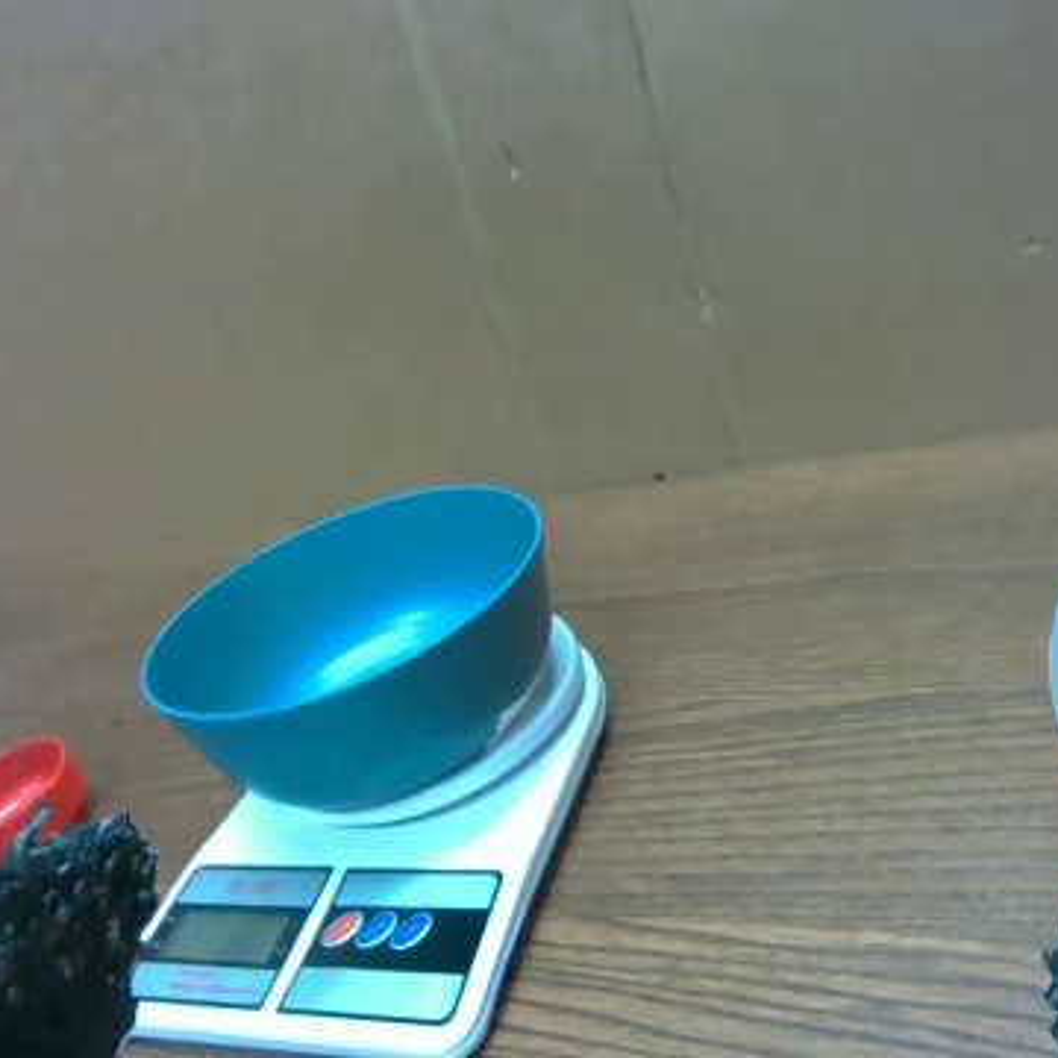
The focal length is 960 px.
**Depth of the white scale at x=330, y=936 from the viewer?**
33 cm.

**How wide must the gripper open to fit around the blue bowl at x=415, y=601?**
14 cm.

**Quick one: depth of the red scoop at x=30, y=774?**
49 cm.

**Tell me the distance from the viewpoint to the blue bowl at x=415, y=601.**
47 cm.

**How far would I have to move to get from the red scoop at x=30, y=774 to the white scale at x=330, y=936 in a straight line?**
26 cm.

